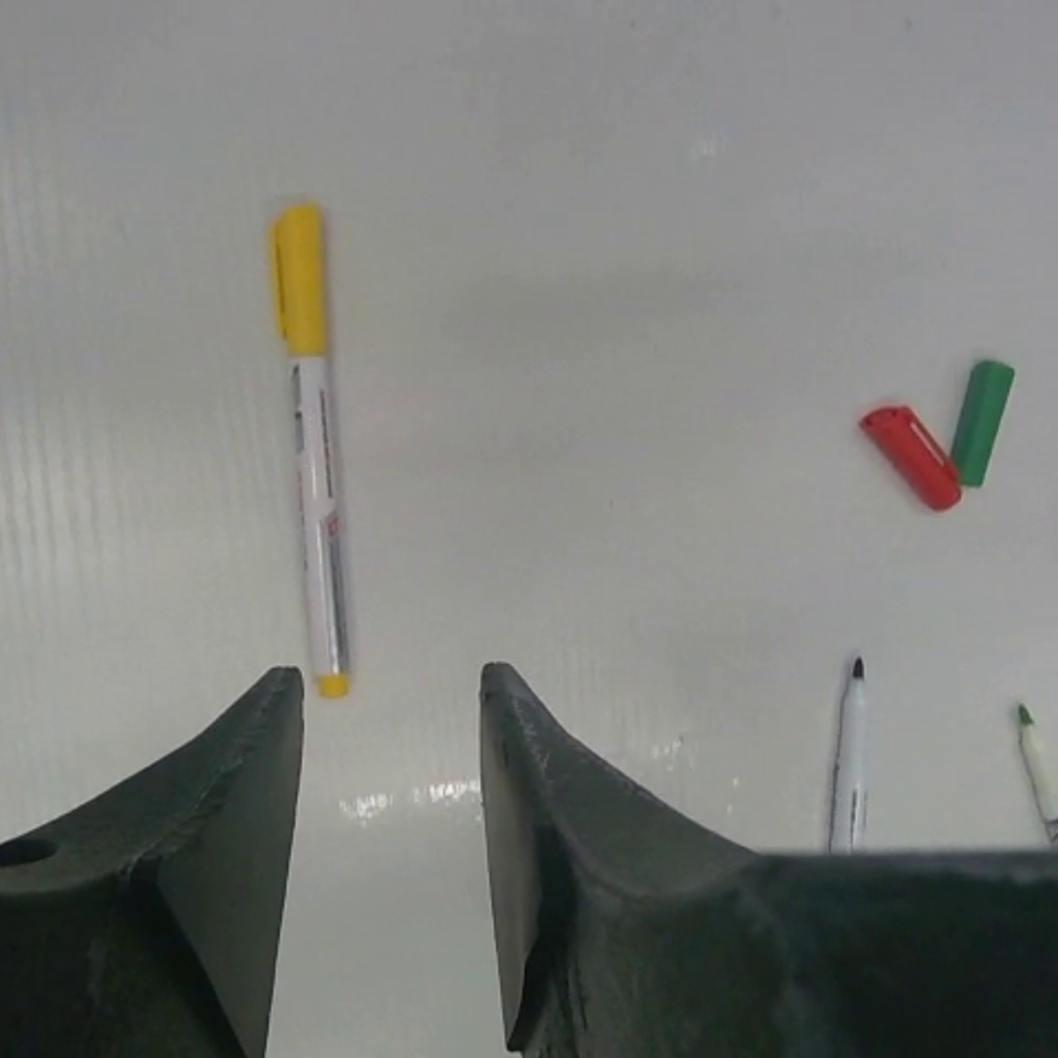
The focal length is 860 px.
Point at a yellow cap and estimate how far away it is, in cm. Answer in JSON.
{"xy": [298, 232], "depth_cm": 23.7}
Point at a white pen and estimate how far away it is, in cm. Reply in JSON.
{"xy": [851, 765], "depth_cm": 29.2}
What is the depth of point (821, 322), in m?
0.28
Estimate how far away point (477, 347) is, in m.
0.26
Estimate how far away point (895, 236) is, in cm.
28.0
